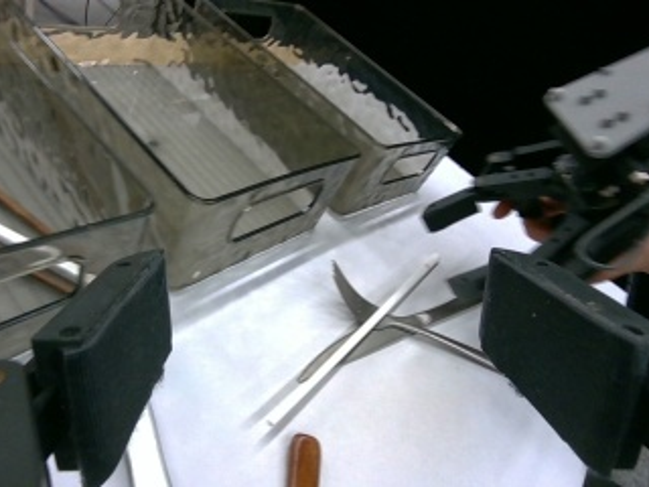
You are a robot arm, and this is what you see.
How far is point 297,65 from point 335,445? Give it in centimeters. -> Roughly 46.1 centimeters.
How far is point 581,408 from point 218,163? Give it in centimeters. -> Roughly 33.4 centimeters.
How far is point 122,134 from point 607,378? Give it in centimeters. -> Roughly 23.0 centimeters.
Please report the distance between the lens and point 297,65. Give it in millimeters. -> It's roughly 553 millimeters from the lens.
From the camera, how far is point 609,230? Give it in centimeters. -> Maybe 26.3 centimeters.
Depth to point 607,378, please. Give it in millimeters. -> 71 millimeters or so.
